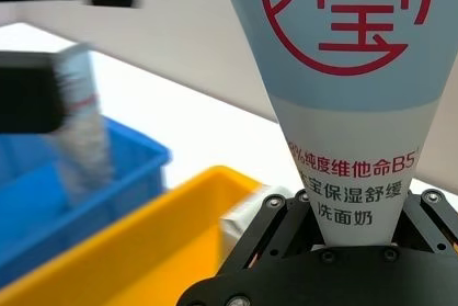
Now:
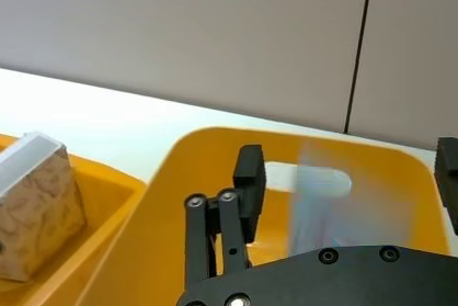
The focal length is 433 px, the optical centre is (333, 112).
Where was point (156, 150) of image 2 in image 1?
hidden
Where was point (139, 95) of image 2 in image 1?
hidden
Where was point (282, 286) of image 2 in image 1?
on the gripper
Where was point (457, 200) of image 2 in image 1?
on the gripper
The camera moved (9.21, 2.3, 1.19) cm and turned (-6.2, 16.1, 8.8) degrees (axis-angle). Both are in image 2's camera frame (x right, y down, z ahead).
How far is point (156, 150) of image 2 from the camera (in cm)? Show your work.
In image 1: hidden, so can't triangulate
Depth by eye ~ 48.1 cm
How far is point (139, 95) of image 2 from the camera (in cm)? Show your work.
In image 1: hidden, so can't triangulate
Depth by eye ~ 55.4 cm
